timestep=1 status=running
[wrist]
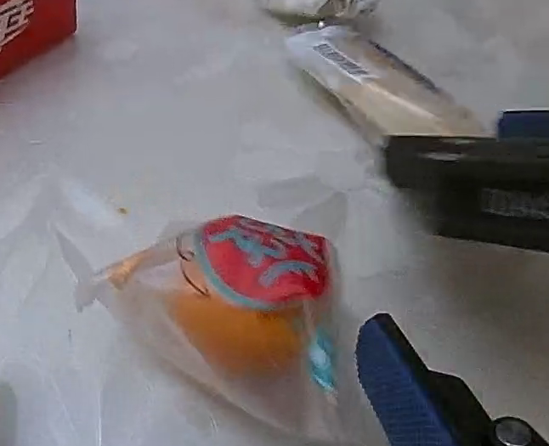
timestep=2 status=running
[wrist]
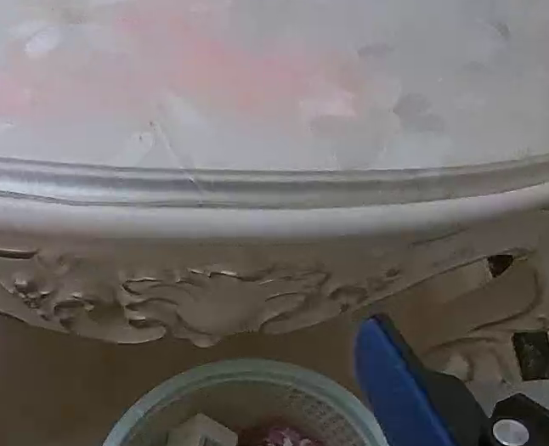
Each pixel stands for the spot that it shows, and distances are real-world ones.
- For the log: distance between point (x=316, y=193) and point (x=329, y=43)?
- 10 centimetres
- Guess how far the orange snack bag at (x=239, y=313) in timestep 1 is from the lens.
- 10 centimetres
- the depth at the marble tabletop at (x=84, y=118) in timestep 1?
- 17 centimetres
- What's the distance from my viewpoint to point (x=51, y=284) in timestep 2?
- 28 centimetres
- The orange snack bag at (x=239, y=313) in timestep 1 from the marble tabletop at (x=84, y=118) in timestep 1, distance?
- 11 centimetres
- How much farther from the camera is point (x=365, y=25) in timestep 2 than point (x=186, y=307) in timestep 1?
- 18 centimetres
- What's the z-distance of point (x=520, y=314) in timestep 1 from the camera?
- 17 centimetres
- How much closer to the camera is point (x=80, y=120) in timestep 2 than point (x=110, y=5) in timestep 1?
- 3 centimetres
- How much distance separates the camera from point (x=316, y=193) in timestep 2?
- 21 centimetres
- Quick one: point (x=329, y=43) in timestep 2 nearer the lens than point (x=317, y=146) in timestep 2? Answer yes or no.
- No
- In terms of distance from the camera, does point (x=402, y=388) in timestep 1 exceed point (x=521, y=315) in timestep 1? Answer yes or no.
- No
